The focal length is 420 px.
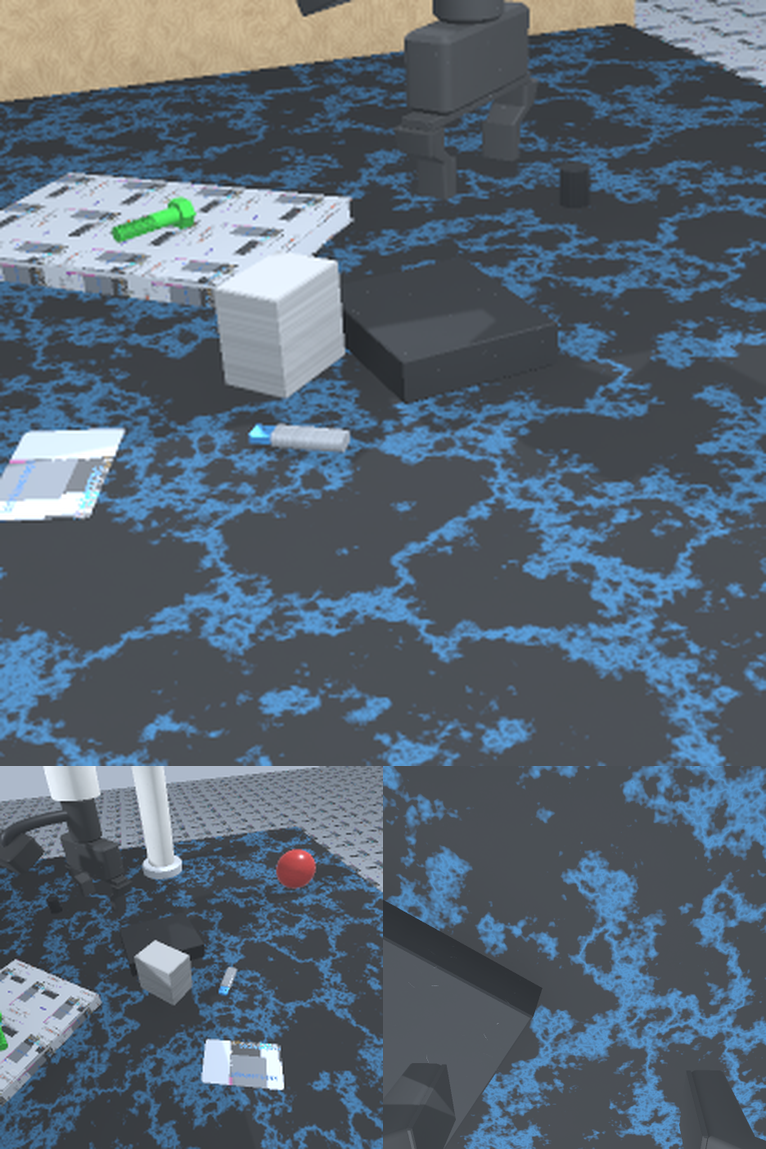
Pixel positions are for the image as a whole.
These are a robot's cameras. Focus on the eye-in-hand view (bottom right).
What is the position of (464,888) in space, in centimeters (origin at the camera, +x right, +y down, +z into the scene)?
(-4.5, -2.8, 17.7)

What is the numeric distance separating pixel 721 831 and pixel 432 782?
0.111 metres

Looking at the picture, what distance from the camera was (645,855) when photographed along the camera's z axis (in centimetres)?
16.6

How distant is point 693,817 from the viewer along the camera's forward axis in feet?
0.521

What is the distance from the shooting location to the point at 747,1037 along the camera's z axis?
7.70 inches

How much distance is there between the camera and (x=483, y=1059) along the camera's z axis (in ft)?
0.587

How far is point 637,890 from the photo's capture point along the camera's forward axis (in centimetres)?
17.2

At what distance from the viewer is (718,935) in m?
0.177

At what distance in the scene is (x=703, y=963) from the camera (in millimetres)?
182

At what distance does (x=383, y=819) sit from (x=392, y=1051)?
93 mm

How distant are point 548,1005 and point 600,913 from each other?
0.165ft

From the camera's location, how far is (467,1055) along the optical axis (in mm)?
179

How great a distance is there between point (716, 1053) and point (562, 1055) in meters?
0.074

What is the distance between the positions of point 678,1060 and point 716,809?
0.116 meters

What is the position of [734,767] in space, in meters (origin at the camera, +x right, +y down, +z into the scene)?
(0.058, -0.069, 0.151)

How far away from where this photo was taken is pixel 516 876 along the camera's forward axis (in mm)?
173

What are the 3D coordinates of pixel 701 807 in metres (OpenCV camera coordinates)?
(0.048, -0.057, 0.157)
